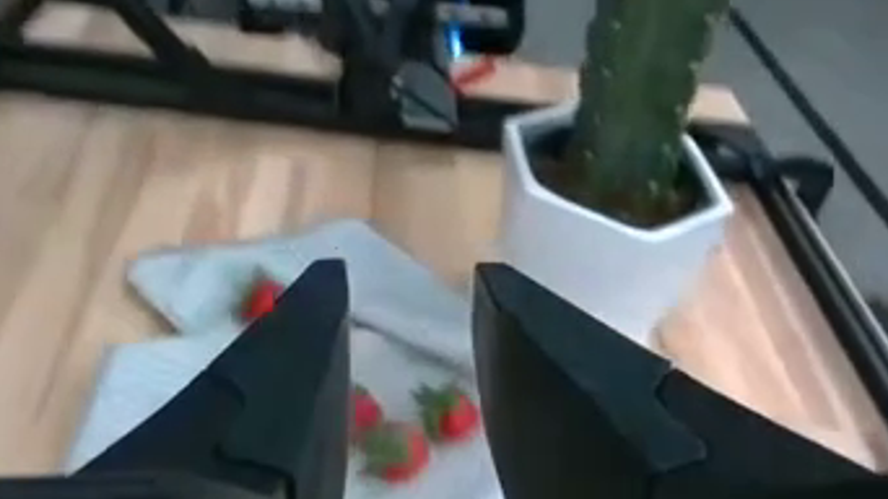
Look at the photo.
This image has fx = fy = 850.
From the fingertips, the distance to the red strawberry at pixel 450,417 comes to forty-one centimetres.
